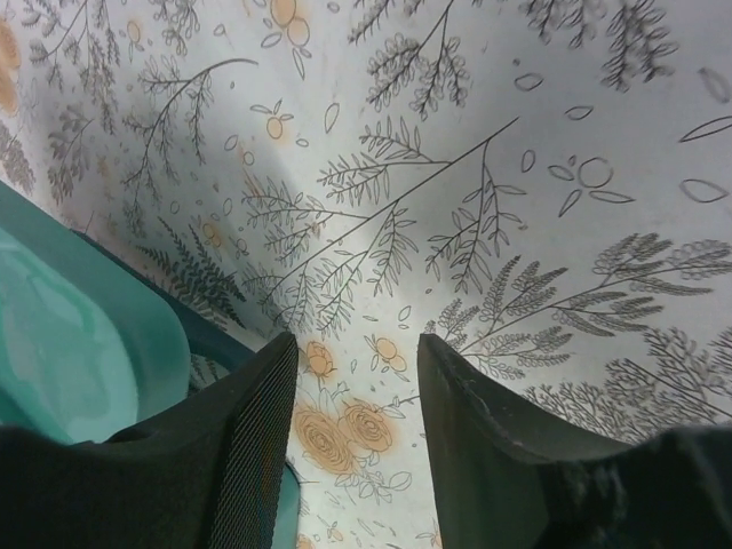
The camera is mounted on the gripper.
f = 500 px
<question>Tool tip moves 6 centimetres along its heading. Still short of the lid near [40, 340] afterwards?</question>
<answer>no</answer>
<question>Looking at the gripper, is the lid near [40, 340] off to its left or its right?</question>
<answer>Left, I think.</answer>
